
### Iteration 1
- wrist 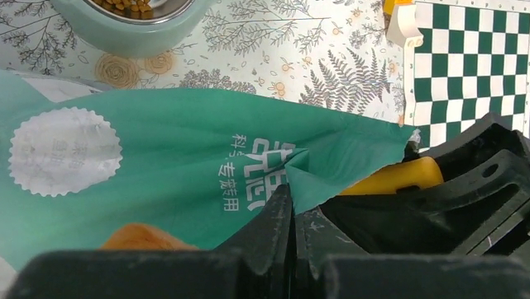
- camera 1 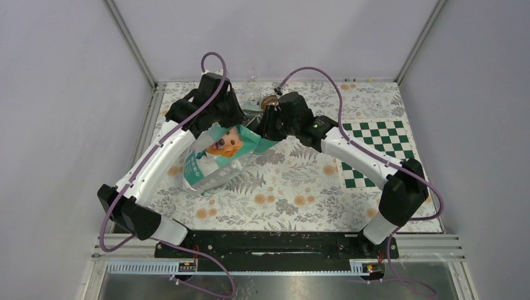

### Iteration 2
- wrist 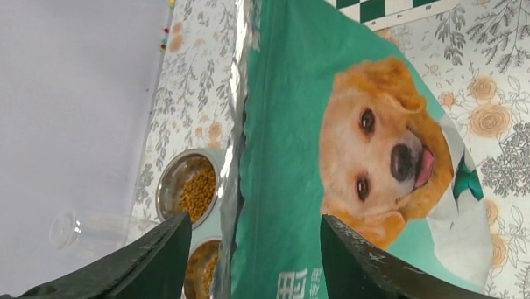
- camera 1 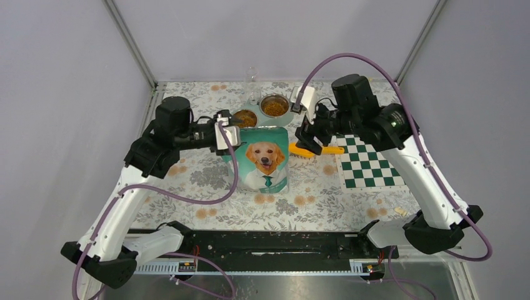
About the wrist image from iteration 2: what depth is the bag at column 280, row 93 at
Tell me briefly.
Around 162 millimeters.
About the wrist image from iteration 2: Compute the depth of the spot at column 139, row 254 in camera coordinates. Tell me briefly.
98 millimeters.
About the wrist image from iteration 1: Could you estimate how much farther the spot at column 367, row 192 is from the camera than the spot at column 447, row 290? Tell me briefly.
146 millimeters.
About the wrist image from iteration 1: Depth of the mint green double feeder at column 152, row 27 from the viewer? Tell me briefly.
Roughly 326 millimeters.
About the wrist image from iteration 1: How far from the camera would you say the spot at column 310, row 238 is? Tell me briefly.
Close to 87 millimeters.
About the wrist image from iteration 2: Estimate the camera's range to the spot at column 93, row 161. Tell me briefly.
Depth: 689 millimeters.
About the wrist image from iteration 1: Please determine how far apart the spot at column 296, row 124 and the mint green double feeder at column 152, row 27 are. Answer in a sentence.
The distance is about 215 millimeters.
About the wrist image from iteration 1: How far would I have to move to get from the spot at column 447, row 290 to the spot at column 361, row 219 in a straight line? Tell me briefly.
approx 150 millimeters
